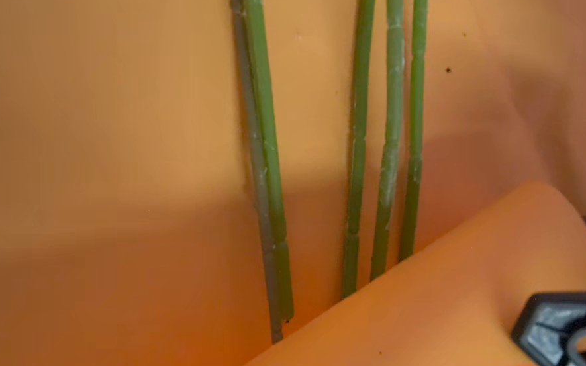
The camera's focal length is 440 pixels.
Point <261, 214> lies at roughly 0.16 m from the camera.
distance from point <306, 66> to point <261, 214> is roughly 0.05 m
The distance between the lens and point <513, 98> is 0.23 m.
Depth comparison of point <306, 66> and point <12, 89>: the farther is point <306, 66>.
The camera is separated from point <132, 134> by 0.14 m.
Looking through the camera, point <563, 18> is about 0.25 m away.
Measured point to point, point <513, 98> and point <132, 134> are 0.19 m apart.
